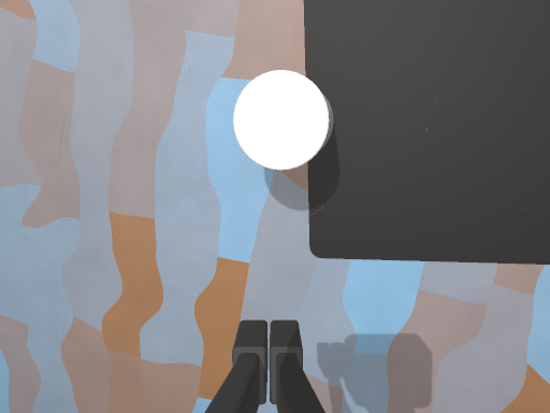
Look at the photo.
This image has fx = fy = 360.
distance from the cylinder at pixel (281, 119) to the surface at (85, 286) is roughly 273 millimeters
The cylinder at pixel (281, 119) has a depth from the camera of 209 millimeters.
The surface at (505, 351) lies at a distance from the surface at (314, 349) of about 154 millimeters.
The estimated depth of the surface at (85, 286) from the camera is 354 millimeters.
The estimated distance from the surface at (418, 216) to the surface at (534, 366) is 154 millimeters.
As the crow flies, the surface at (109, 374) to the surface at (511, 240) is 396 millimeters.
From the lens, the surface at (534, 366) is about 286 millimeters away.
